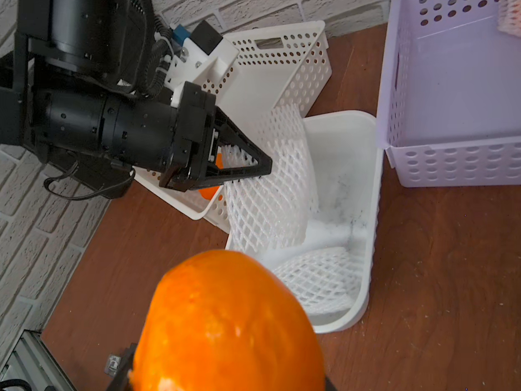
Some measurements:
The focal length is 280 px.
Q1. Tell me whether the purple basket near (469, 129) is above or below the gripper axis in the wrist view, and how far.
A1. 2.0 cm up

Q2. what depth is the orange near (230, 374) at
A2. approx. 6.1 cm

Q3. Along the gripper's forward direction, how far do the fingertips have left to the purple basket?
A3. approx. 25.0 cm

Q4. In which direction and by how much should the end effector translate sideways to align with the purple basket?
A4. 27.2 cm to the right

